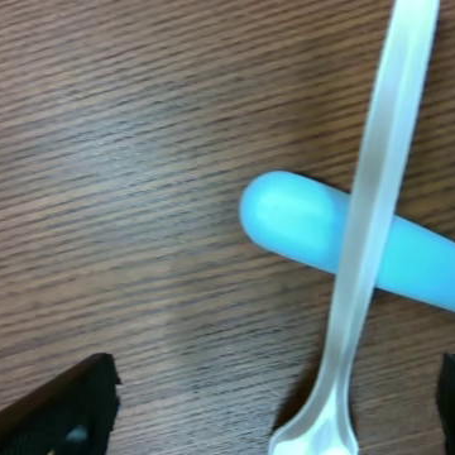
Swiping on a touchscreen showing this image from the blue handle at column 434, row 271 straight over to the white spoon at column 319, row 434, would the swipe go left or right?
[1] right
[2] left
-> [2] left
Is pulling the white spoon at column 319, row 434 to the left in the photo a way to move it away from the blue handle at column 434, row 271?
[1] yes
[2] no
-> [1] yes
